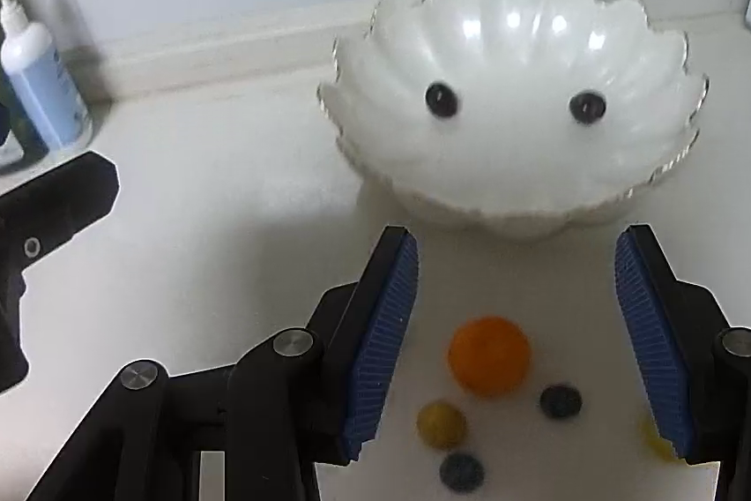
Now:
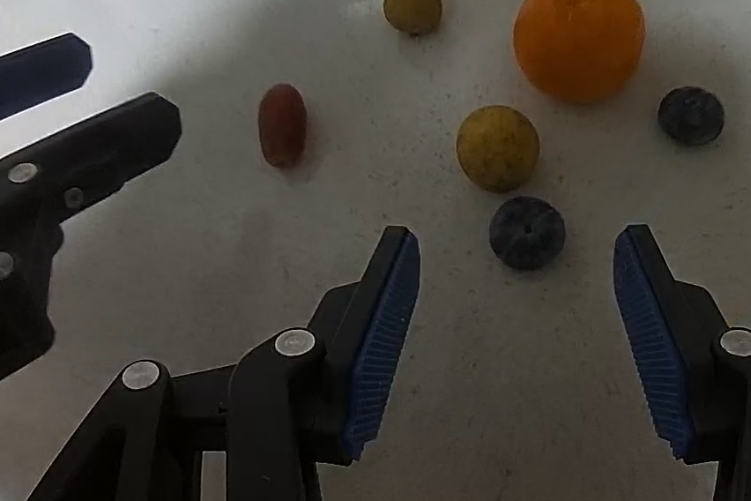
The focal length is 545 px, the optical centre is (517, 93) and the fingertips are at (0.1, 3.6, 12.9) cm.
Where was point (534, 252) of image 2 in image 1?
[469, 483]
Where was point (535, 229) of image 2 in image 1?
[467, 473]
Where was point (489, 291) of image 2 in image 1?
out of view
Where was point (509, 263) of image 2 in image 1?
[453, 487]
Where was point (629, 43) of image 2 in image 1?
[521, 366]
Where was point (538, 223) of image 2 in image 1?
[468, 469]
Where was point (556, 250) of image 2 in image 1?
[482, 483]
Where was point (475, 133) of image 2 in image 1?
[427, 421]
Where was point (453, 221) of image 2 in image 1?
[416, 464]
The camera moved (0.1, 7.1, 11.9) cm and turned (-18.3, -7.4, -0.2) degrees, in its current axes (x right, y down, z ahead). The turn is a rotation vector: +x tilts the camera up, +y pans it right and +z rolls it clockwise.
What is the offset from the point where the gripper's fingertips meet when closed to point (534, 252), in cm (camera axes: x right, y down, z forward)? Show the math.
Match in image 1: (469, 483)
Lens distortion: too large to triangulate
Depth by eye ≈ 15.3 cm
Right of the camera = (x - centre x) × depth / focal length = (534 - 517) × 15.3 / 545 = 0.5 cm
Down from the camera = (y - centre y) × depth / focal length = (252 - 93) × 15.3 / 545 = 4.5 cm
From the fingertips = (right, down, depth) - fingertips = (0.5, 4.5, 15.3) - (0.1, 3.6, 12.9) = (0.4, 0.9, 2.4) cm
Between the fingers? no
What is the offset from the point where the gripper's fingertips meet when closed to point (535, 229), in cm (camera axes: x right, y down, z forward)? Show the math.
Match in image 1: (467, 473)
Lens distortion: too large to triangulate
Depth by eye ≈ 15.4 cm
Right of the camera = (x - centre x) × depth / focal length = (535 - 517) × 15.4 / 545 = 0.5 cm
Down from the camera = (y - centre y) × depth / focal length = (229 - 93) × 15.4 / 545 = 3.8 cm
From the fingertips = (right, down, depth) - fingertips = (0.5, 3.8, 15.4) - (0.1, 3.6, 12.9) = (0.4, 0.2, 2.5) cm
Between the fingers? no
